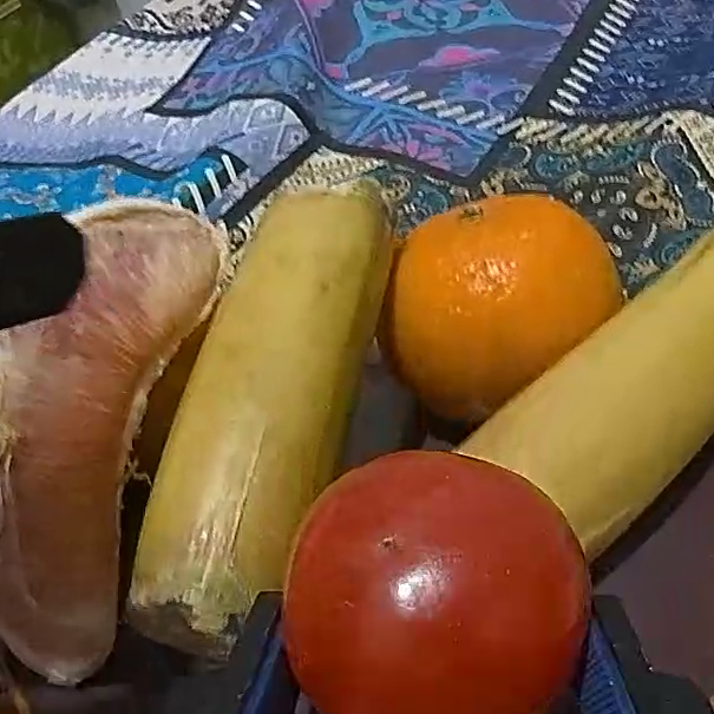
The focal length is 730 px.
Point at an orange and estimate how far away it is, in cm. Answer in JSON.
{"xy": [502, 319], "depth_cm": 16.4}
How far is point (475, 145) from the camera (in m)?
0.294
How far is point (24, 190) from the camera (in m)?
0.312
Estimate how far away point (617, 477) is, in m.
0.139
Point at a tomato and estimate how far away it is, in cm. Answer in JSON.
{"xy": [437, 602], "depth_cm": 9.5}
